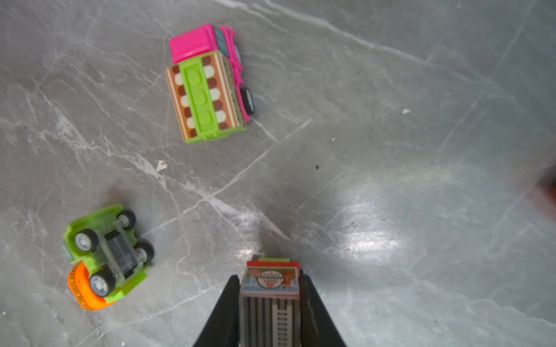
Operator: I need to know if point (266,77) is closer than 5 cm to the camera. Format: JSON
Robot: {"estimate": false}
Operator: How distant is point (189,126) from point (407,204)? Answer in cm. Format: JSON
Robot: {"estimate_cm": 11}
Operator: Compute the depth of point (476,340) in camera coordinates. Answer in cm. Format: JSON
Robot: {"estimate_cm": 11}
